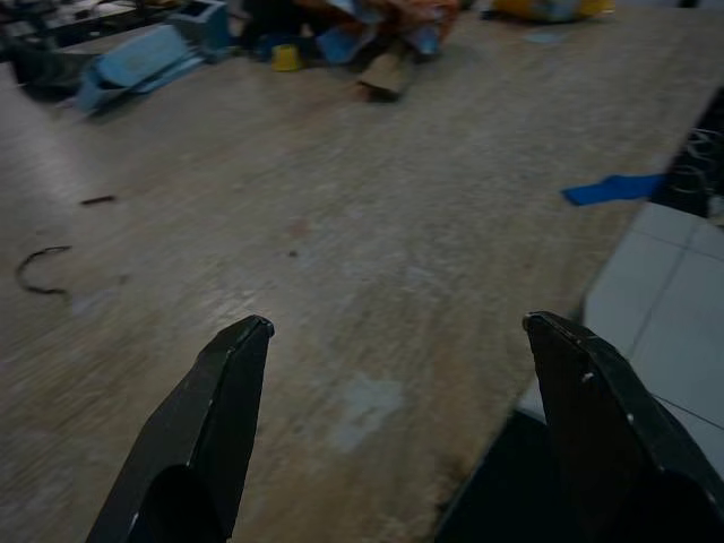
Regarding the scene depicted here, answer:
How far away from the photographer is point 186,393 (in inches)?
2.99

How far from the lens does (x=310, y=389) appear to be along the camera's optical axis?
0.170 m

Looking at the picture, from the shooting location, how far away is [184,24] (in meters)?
0.490

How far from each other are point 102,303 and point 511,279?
0.188 metres

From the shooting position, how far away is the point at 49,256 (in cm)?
24.6

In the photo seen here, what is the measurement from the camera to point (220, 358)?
83mm

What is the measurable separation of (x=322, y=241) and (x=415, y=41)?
28.9 centimetres

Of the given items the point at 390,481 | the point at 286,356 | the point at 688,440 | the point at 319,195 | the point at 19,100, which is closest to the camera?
the point at 688,440

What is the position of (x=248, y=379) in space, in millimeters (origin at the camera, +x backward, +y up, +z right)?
(-93, -22, -24)

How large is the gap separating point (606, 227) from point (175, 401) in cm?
21.9

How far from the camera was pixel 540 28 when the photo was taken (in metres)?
0.489

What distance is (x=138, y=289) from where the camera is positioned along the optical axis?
221 mm

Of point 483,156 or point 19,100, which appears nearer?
point 483,156

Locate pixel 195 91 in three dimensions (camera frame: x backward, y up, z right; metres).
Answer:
(-0.421, 0.163, -0.157)

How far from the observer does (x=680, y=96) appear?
34.0cm

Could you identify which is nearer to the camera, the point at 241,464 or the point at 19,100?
the point at 241,464

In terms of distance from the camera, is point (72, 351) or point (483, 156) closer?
point (72, 351)

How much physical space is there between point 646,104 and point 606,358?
1.081 feet

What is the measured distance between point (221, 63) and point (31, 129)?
0.612 ft

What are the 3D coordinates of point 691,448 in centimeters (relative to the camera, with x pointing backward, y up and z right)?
(-6.8, -2.6, 4.8)

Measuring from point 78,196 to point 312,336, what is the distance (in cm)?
20.4

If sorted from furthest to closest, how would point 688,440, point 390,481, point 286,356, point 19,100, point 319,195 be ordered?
point 19,100
point 319,195
point 286,356
point 390,481
point 688,440

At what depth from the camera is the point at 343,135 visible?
1.083 ft
